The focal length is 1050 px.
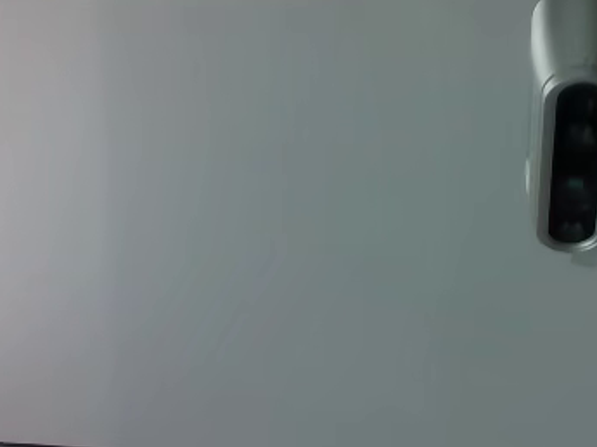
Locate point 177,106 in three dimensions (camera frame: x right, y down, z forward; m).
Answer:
(-0.085, -0.082, 0.746)

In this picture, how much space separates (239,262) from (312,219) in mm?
65

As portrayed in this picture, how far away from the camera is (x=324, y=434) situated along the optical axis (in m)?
0.774

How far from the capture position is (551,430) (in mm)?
724

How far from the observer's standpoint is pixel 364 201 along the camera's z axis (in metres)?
0.725

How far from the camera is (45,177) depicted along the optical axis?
0.789 metres

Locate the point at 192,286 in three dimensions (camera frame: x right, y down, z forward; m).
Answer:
(-0.077, 0.046, 0.777)

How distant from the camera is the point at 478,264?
0.713 m

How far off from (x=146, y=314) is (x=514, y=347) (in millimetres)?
273

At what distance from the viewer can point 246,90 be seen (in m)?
0.728

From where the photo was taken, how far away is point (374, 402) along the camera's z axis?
758mm

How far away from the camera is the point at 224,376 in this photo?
787mm

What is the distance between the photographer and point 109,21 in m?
0.744

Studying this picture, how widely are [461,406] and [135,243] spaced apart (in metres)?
0.264

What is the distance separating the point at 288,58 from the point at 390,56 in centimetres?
7.0

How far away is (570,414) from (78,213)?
38.2 cm

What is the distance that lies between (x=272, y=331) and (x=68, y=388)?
0.176 meters

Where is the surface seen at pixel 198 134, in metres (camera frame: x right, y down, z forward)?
(-0.070, -0.063, 0.747)
